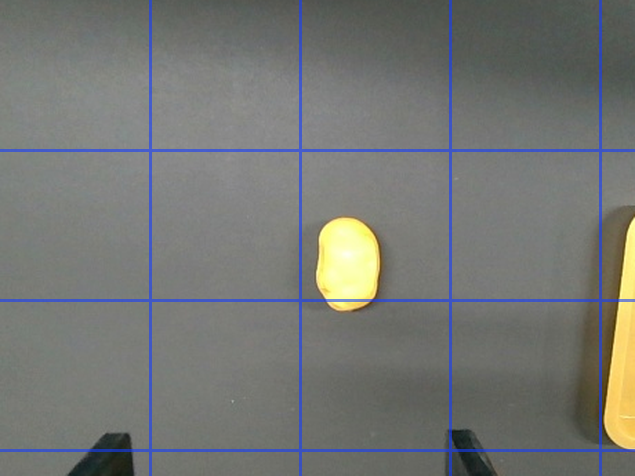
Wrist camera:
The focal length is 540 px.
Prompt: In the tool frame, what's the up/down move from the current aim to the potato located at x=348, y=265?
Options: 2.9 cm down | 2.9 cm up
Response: 2.9 cm up

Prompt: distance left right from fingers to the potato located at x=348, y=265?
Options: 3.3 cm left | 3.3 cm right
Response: 3.3 cm right

